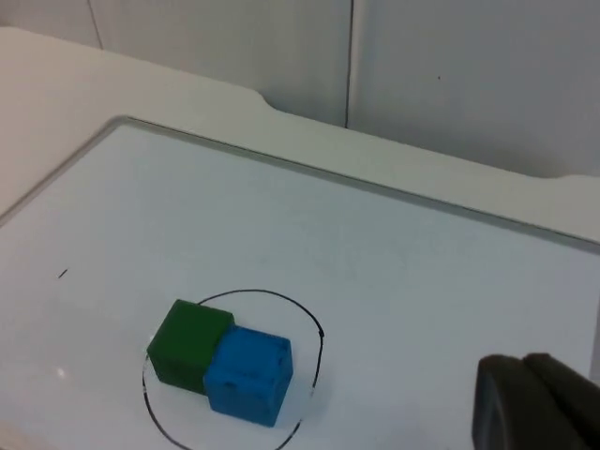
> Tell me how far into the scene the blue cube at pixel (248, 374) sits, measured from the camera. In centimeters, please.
40.1 centimeters
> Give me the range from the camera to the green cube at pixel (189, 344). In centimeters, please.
42.2 centimeters
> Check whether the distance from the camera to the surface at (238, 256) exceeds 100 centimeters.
nope
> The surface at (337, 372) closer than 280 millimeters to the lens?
nope
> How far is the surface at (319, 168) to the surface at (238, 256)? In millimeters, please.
154 millimeters
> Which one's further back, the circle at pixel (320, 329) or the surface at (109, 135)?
the surface at (109, 135)
